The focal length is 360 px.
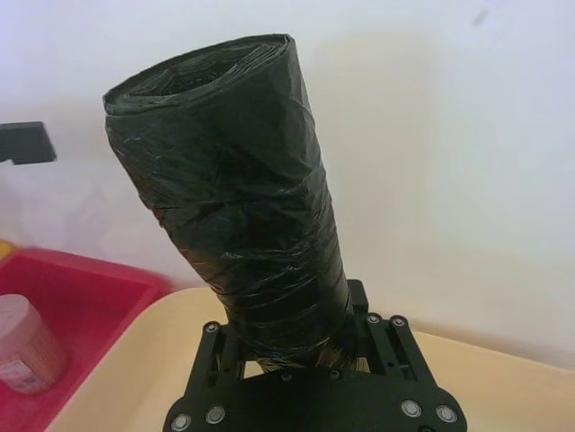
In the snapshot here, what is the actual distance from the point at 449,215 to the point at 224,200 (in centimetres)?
16.4

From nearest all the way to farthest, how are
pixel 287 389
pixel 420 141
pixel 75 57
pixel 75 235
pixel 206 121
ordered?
pixel 206 121, pixel 287 389, pixel 420 141, pixel 75 57, pixel 75 235

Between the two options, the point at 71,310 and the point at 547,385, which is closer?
the point at 547,385

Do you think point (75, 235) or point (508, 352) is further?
point (75, 235)

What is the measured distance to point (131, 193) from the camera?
0.275m

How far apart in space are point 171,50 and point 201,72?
0.119m

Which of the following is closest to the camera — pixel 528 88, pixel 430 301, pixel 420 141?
pixel 528 88

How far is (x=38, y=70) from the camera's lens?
0.229 metres

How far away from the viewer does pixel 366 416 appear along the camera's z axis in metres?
0.095

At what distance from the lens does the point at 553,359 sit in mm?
249

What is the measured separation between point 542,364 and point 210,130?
26.9cm

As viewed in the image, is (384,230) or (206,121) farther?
(384,230)

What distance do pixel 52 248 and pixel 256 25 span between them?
32.3 cm

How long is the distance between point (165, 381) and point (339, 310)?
0.836 ft

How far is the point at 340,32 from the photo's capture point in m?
0.165

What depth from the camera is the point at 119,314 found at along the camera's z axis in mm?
364

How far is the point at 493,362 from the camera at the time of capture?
24.2cm

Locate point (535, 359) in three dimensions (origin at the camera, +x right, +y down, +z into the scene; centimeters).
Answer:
(18.0, 10.4, 25.4)

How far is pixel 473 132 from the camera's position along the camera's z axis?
0.572ft

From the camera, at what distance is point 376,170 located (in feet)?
0.664

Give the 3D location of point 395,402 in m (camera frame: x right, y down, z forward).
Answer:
(0.031, 0.052, 0.098)

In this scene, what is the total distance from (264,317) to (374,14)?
0.138m

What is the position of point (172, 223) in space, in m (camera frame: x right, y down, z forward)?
(-0.029, 0.002, 0.089)
